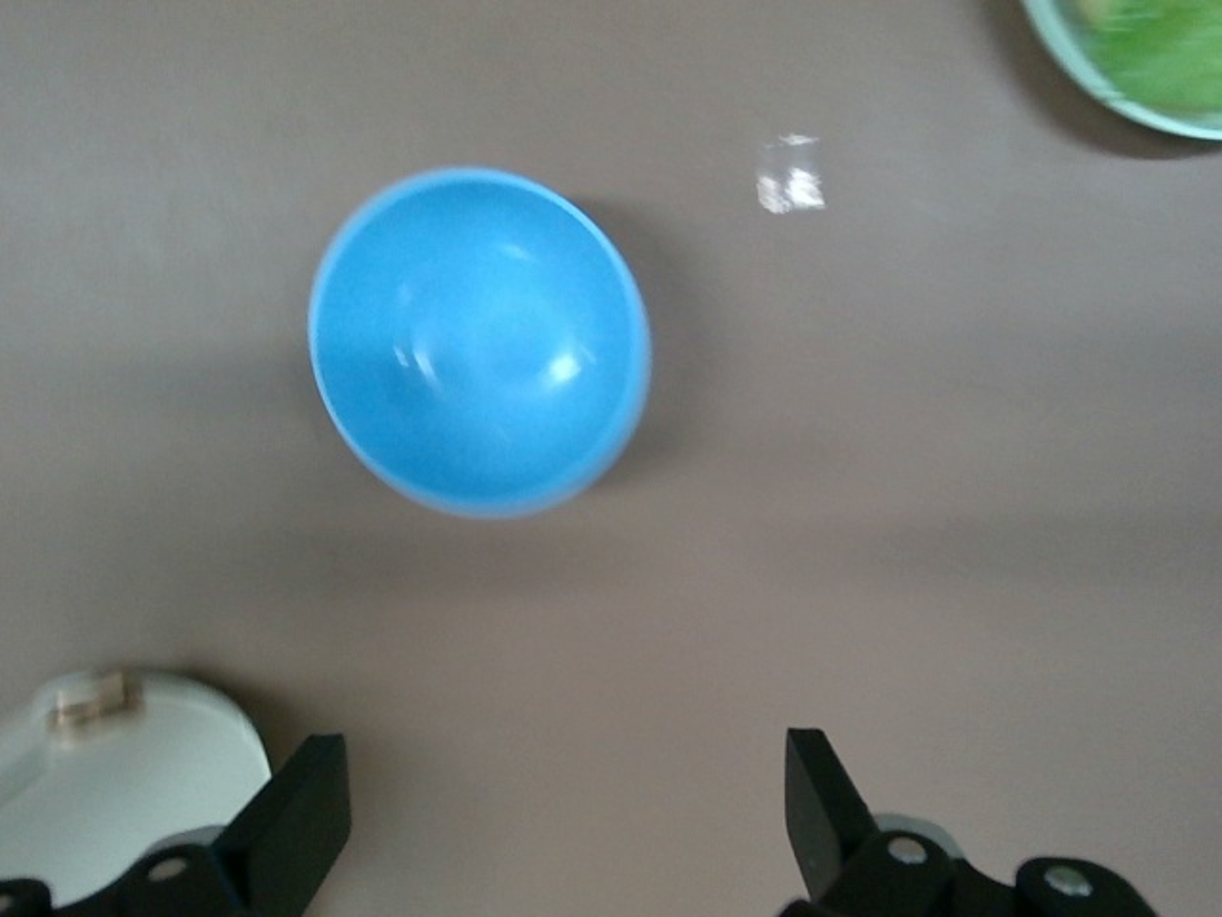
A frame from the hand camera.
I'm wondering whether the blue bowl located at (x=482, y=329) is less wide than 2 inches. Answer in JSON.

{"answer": false}

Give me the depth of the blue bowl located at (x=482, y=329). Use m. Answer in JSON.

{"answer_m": 0.350}

